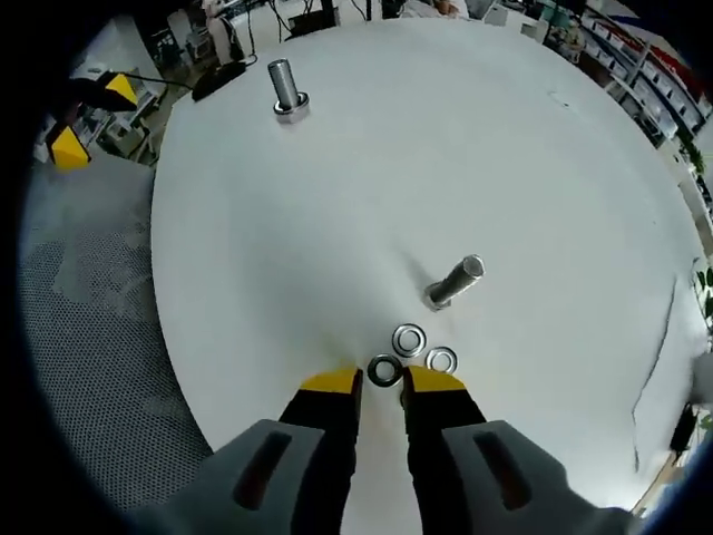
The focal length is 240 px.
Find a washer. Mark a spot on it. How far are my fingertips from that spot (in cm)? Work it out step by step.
Where the fingertips would meet: pixel (393, 361), depth ≈ 12.8 cm
Washer: pixel (404, 329), depth ≈ 13.0 cm
Forward = object depth − fingertip depth = 13.0 − 12.8 = 0.2 cm
Right of the fingertips ≈ 0.6 cm
Down from the fingertips ≈ -1.9 cm
Total distance = √(forward² + right² + down²) = √(0.2² + 0.6² + (-1.9)²) = 2.0 cm
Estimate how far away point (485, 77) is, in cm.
22.2
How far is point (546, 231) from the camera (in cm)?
14.6
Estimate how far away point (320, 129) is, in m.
0.184
